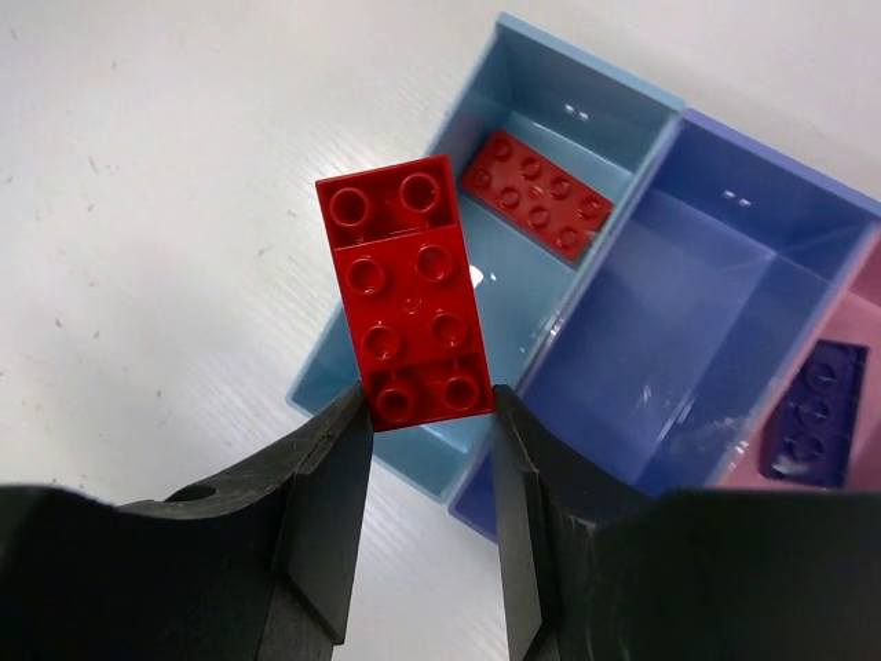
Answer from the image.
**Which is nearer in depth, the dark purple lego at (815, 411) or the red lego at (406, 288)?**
red lego

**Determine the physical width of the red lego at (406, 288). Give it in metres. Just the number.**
0.031

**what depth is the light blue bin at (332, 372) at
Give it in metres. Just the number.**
0.229

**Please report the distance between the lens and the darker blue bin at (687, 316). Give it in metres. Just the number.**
0.250

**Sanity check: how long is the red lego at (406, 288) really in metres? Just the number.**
0.062

